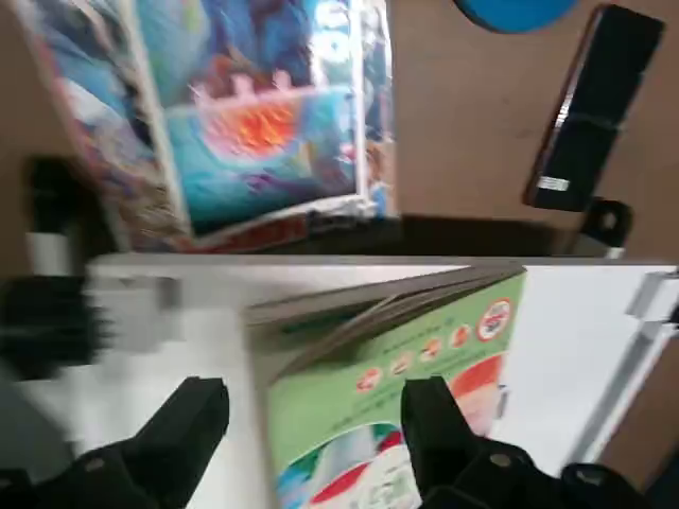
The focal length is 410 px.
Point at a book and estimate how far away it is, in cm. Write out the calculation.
Position in the image: (229, 126)
Edges: (67, 126), (392, 126)
Span in the image = 392 - 67 = 325 px
Real span: about 21.5 cm
Distance from the camera = focal length * real span / span in the image = 410 * 21.5 / 325 = 27.1 cm
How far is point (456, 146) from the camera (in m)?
0.34
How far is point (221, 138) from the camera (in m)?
0.25
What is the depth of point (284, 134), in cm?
27.4
